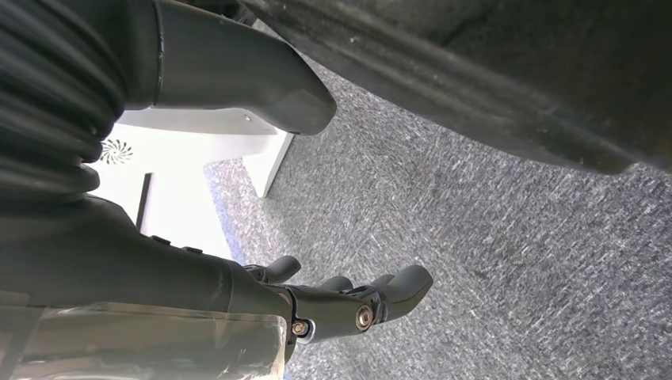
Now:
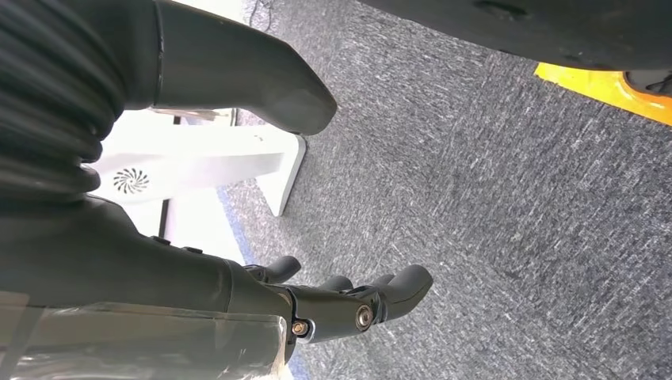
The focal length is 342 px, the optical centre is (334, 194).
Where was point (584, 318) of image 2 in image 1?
[541, 320]
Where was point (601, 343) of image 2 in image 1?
[553, 344]
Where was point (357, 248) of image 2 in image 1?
[337, 236]
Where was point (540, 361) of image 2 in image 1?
[498, 356]
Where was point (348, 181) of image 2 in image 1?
[333, 170]
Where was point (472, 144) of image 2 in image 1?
[456, 146]
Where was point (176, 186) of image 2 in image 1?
[161, 160]
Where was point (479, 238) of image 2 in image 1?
[453, 237]
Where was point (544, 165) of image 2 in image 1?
[520, 174]
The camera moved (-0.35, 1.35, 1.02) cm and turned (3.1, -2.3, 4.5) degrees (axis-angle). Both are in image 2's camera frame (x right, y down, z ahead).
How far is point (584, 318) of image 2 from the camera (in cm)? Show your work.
In image 1: (541, 320)
Lens distortion: small
With the camera's turn undone = (541, 320) rotated by (-3.1, 2.3, -4.5) degrees = (575, 327)
Shift in x = 575 - 584 = -9 px, too small to triangulate
Depth ≈ 39.2 cm
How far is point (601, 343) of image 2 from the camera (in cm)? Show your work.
In image 1: (553, 344)
Lens distortion: small
With the camera's turn undone = (553, 344) rotated by (-3.1, 2.3, -4.5) degrees = (591, 352)
Shift in x = 591 - 601 = -10 px
Pixels from centre = 591 - 334 = 257 px
Depth = (focal length * move right - pixels from centre * move ahead) / shift = (342 * (-0.35) - 257 * 1.02) / (-10) = (-119.7 - 262.14) / (-10) = -381.84 / (-10) = 38.2 cm
